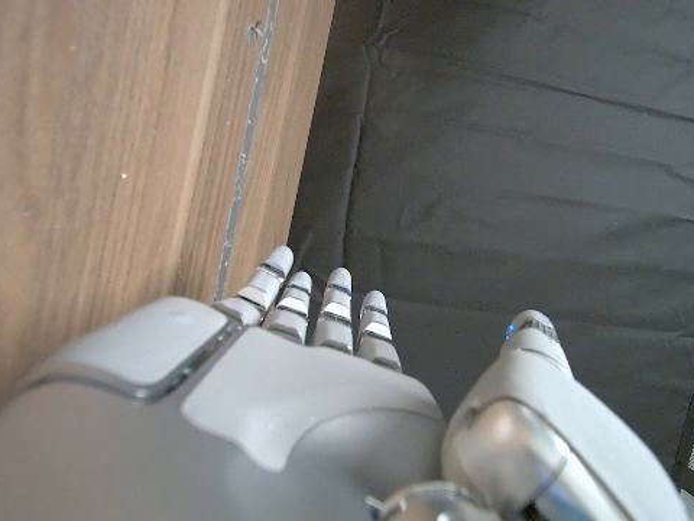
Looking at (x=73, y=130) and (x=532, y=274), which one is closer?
(x=73, y=130)

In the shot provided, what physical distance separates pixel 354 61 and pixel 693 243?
0.701m

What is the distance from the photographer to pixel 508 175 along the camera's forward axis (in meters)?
0.551

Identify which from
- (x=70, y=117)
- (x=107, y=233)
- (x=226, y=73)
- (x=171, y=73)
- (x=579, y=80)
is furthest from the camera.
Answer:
(x=579, y=80)

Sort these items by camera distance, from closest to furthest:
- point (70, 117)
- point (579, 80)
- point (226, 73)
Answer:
point (70, 117) → point (226, 73) → point (579, 80)

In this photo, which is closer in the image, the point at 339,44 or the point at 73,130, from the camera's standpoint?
the point at 73,130

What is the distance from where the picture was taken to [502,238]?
1.823 feet

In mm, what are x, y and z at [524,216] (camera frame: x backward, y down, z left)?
(-554, -72, -317)

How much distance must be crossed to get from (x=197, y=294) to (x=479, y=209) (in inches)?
18.70

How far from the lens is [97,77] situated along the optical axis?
12.3 centimetres

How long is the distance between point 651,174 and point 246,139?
2.304ft

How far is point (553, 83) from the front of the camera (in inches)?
21.58

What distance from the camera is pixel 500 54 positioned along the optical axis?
54.8 cm

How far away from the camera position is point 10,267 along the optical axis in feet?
0.347

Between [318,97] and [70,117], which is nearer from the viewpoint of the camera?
[70,117]

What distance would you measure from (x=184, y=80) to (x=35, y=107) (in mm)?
83

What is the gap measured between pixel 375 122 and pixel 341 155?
0.077m

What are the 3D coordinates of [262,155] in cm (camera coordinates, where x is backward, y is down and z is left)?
(-32.6, -9.5, 8.2)

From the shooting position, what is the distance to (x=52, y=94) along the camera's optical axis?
0.355 ft

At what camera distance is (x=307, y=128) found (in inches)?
19.73

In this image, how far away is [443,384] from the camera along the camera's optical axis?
57.1cm

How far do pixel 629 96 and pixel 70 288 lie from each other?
79.3 centimetres

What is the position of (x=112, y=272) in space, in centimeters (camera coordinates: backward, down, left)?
(-14.9, 0.5, 10.3)
